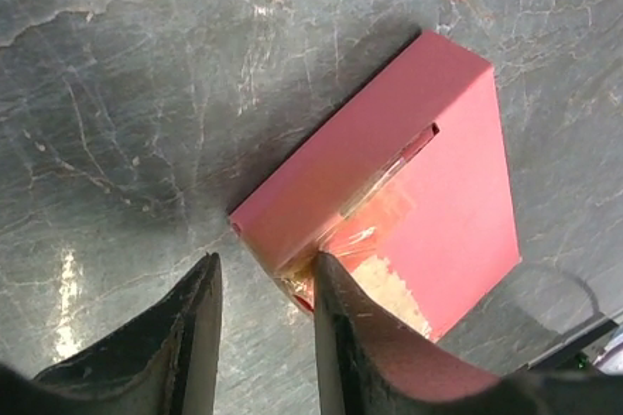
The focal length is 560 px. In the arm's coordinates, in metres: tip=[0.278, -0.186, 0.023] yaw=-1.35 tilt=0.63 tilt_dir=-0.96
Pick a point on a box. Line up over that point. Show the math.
Box: at (397, 189)
Where the gripper would land: (264, 267)
Offset right in the picture ≈ 0.038 m
Offset up in the picture ≈ 0.015 m
Picture right, in the arm's axes = (cos(yaw), sin(yaw)) = (cos(-1.35), sin(-1.35)) = (0.219, -0.976)
Picture up, in the arm's axes = (-sin(yaw), cos(yaw)) = (0.976, 0.219)
Move = offset right × picture right + offset up × picture up = 0.038 × (0.219, -0.976) + 0.015 × (0.976, 0.219) = (0.023, -0.034) m
Target = tip + move = (0.278, -0.186) + (0.023, -0.034) = (0.301, -0.220) m
Length of the move = √(0.023² + (-0.034)²) = 0.041 m
Lined up before the move (within 0.02 m)? 0.041 ≥ 0.02, so no
